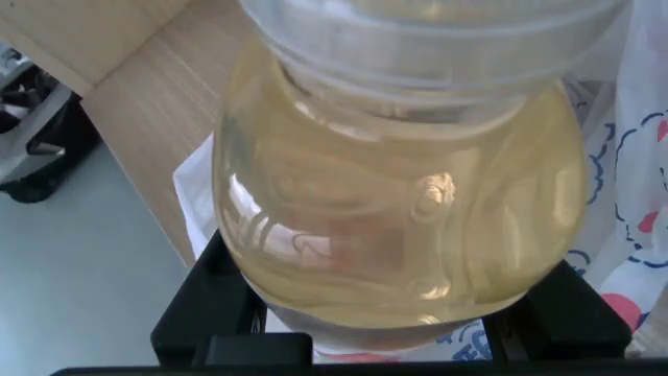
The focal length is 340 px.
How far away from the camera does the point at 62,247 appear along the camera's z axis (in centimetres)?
123.2

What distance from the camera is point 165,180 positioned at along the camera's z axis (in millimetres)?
356

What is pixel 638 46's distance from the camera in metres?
0.163

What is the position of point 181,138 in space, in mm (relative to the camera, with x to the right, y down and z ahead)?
(-169, -54, 378)

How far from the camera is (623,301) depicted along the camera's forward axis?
0.142 meters

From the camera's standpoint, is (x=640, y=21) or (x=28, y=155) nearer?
(x=640, y=21)

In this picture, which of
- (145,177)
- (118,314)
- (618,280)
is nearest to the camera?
(618,280)

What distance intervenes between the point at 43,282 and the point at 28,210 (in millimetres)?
353

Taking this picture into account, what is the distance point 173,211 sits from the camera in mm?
334

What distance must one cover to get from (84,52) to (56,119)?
1058mm

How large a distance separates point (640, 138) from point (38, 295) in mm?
1598

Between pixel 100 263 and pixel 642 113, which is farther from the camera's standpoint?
pixel 100 263

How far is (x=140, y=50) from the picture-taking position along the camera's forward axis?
465mm

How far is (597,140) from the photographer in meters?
0.226

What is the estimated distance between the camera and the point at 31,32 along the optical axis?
0.386m

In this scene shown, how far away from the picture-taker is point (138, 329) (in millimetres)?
1039

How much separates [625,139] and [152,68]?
0.501 meters

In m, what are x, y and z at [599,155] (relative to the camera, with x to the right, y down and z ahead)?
(0.177, -0.022, 0.225)

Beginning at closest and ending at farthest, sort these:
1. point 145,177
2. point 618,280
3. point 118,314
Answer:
point 618,280 → point 145,177 → point 118,314

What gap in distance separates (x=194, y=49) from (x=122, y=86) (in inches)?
4.35

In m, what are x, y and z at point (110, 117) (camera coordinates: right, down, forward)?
(-0.284, -0.089, 0.431)

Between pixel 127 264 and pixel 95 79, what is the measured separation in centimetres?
87.5

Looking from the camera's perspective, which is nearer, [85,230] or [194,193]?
[194,193]
